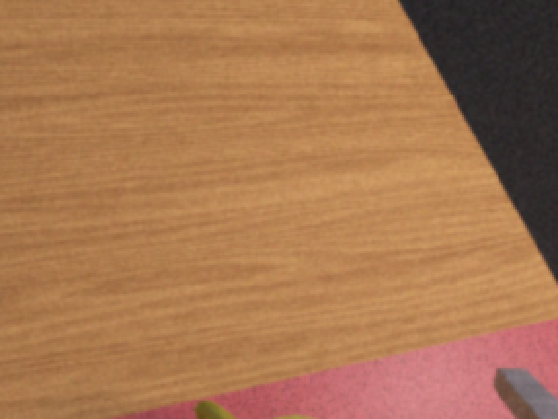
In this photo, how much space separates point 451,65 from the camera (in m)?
1.805

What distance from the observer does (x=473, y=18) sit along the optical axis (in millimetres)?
1986

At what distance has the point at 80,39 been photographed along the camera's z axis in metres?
0.514

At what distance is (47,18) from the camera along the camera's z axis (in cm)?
51.8

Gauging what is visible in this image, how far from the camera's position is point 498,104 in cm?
175.6

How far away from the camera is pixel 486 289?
482mm

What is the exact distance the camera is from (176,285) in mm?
402

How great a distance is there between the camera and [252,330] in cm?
40.0

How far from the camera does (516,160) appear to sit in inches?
64.24

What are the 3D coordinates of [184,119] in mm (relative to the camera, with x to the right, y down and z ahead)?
(-96, -88, 494)
